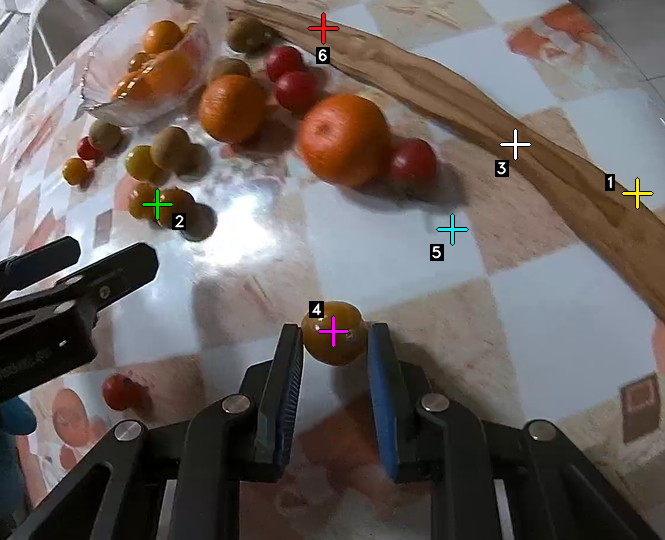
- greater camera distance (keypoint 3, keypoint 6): keypoint 6
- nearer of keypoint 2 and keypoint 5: keypoint 5
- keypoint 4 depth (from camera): 116 mm
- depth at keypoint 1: 112 mm
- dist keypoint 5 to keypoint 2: 144 mm
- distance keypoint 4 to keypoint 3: 102 mm
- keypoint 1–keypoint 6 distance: 188 mm
